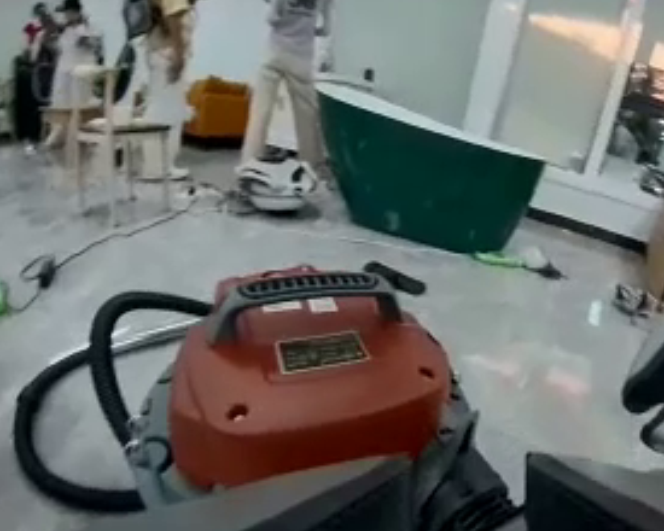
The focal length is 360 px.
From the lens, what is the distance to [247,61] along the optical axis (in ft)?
12.67

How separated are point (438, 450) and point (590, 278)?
67.51 inches

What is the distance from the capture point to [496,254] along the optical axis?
1.64m

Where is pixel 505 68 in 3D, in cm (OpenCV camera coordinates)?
(121.7, -155.3, 238.7)

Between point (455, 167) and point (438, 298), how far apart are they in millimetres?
615

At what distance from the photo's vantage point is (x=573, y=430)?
647 mm

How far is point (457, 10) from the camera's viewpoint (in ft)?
8.32

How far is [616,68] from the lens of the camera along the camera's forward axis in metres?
1.90

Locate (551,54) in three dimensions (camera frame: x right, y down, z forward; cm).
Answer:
(152.3, -166.6, 219.8)

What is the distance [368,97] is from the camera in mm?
2143

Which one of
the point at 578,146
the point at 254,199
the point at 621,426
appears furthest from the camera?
the point at 578,146

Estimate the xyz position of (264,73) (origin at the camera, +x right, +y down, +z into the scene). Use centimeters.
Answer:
(-46.1, -114.8, 219.8)

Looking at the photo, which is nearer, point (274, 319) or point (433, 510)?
point (433, 510)

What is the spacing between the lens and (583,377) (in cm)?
81.2

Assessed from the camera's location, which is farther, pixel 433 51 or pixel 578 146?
pixel 433 51

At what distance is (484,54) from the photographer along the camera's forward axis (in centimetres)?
244.7

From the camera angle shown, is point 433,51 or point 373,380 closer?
point 373,380

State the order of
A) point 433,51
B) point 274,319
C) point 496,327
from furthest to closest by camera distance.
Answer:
point 433,51 → point 496,327 → point 274,319

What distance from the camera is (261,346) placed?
26.2cm

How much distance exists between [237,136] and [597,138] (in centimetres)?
340.2

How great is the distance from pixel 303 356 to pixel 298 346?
0.01m

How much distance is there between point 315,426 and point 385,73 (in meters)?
3.42

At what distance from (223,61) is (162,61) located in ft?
7.24
